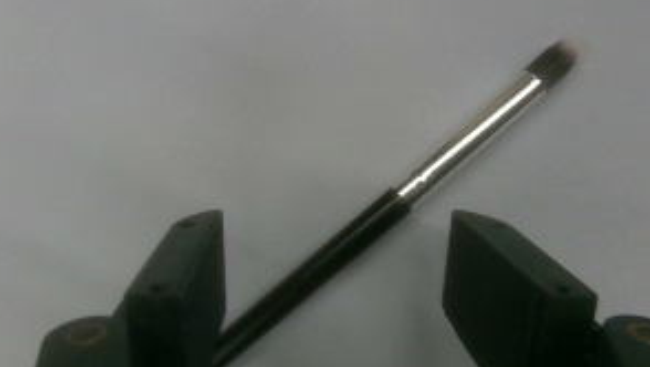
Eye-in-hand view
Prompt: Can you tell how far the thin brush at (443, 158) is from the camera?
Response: 12.5 cm

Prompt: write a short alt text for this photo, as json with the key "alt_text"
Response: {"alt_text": "a thin brush on a pale surface with dark gripper fingers in the foreground"}

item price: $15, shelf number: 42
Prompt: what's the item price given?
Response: the item price is $15.

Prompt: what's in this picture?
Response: a slim brush with a black handle and a shiny silver metal section lies diagonally on a plain grey-white surface, between the two dark jaws of a gripper.

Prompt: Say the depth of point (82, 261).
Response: 13.2 cm

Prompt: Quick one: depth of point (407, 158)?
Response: 12.7 cm

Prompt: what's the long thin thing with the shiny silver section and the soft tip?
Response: a small brush, probably for makeup

